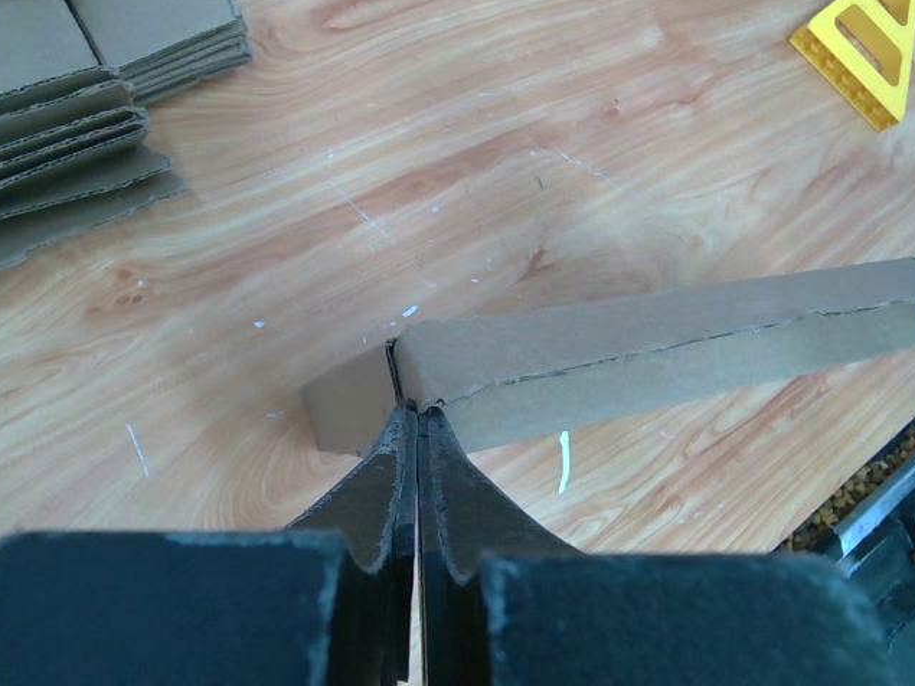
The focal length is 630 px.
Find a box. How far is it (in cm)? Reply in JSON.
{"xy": [542, 372], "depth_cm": 14.1}
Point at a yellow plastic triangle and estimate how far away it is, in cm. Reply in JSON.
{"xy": [856, 41], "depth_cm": 44.5}
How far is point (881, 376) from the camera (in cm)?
39.7
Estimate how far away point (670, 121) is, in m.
0.37
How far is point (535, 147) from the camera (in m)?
0.34
